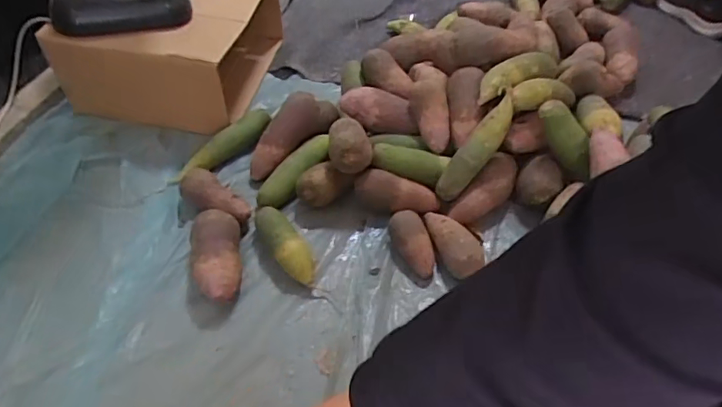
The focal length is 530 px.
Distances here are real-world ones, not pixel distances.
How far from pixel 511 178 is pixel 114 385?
68.0 centimetres

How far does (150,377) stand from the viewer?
72.0 cm

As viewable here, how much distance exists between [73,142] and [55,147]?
0.114 ft

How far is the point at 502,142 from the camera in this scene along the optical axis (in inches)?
34.79

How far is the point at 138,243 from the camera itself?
0.883 meters

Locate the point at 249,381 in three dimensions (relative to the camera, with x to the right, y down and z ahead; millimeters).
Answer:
(-154, 244, 724)

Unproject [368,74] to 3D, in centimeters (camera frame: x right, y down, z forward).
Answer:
(1.5, -25.9, 106.1)

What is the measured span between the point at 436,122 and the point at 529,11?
0.517 m

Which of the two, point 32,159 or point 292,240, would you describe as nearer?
point 292,240

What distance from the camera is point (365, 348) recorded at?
2.438 ft

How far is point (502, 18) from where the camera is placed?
4.097 feet

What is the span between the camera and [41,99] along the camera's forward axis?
1.047 metres

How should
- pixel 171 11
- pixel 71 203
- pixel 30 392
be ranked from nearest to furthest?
pixel 30 392, pixel 71 203, pixel 171 11

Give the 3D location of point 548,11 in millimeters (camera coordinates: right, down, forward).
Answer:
(449, -460, 1263)

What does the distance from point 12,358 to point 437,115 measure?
0.761m

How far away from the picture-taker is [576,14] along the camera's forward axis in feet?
4.245

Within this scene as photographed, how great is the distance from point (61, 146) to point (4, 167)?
102 mm

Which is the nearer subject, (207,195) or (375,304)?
(375,304)

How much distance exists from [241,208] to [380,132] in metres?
0.299

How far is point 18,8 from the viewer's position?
38.84 inches

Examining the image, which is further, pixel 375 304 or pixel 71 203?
pixel 71 203

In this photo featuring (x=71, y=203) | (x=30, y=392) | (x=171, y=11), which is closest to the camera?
(x=30, y=392)

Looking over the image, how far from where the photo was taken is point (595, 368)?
155 mm
